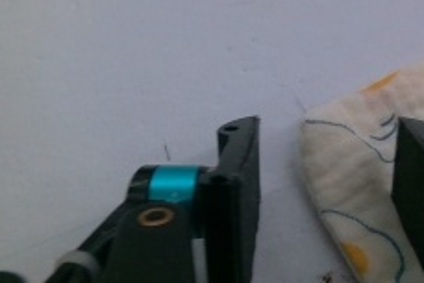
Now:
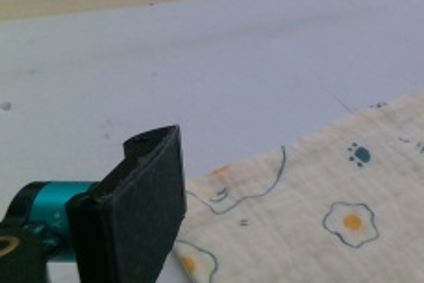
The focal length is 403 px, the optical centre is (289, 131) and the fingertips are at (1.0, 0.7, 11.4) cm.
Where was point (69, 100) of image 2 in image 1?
out of view
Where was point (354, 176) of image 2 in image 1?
out of view
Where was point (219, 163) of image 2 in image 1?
[380, 70]
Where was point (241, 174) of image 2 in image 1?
[418, 90]
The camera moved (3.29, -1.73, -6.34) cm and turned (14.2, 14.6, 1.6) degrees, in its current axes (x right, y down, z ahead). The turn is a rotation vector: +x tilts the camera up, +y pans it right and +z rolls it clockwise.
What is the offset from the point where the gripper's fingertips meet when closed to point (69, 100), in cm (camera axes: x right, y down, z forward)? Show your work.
Match in image 1: out of view, so can't triangulate
Estimated depth ≈ 23.1 cm
Right of the camera = (x - centre x) · depth / focal length = (69 - 289) · 23.1 / 403 = -12.6 cm
Down from the camera = (y - centre y) · depth / focal length = (100 - 131) · 23.1 / 403 = -1.8 cm
From the fingertips = (right, down, depth) - fingertips = (-12.6, -1.8, 23.1) - (1.0, 0.7, 11.4) = (-13.6, -2.5, 11.7) cm
Would closing now pinch that exact spot? no
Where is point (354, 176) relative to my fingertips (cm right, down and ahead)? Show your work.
Match in image 1: out of view, so can't triangulate
Estimated depth ≈ 23.2 cm
Right of the camera = (x - centre x) · depth / focal length = (354 - 289) · 23.2 / 403 = 3.7 cm
Down from the camera = (y - centre y) · depth / focal length = (176 - 131) · 23.2 / 403 = 2.6 cm
From the fingertips = (right, down, depth) - fingertips = (3.7, 2.6, 23.2) - (1.0, 0.7, 11.4) = (2.7, 1.9, 11.8) cm
Would closing now pinch that exact spot? no
